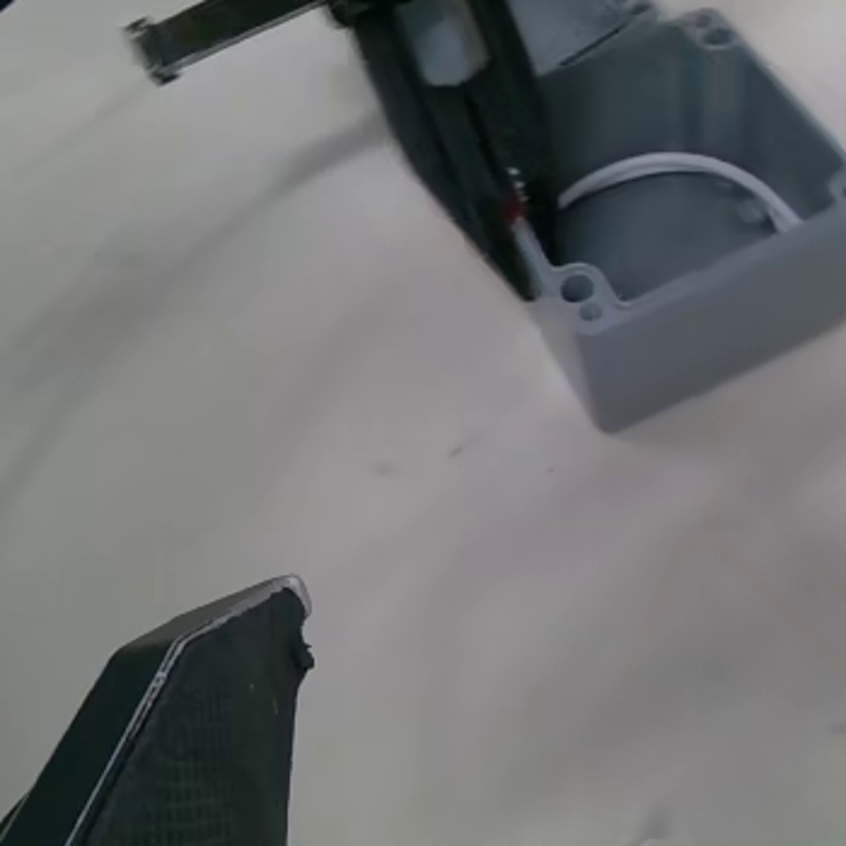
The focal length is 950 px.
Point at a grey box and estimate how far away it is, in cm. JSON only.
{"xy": [673, 291], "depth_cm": 19.2}
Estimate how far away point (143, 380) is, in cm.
24.3
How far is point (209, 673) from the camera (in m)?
0.082
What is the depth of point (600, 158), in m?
0.250
